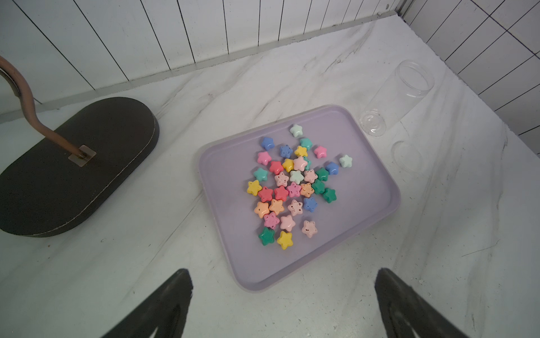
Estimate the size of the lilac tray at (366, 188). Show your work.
Actual size ≈ 30.8 cm
Edges: (218, 228), (366, 139)
Apparent size = √((366 - 218)² + (228 - 139)²) = 173 px
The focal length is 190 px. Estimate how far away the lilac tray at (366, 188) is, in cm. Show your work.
Distance = focal length · actual size / apparent size = 190 · 30.8 / 173 = 33.8 cm
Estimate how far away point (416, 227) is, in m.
0.329
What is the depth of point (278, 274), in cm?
26.1
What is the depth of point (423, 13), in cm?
58.4
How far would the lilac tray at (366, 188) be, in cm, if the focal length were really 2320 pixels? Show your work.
Distance = focal length · actual size / apparent size = 2320 · 30.8 / 173 = 413.0 cm
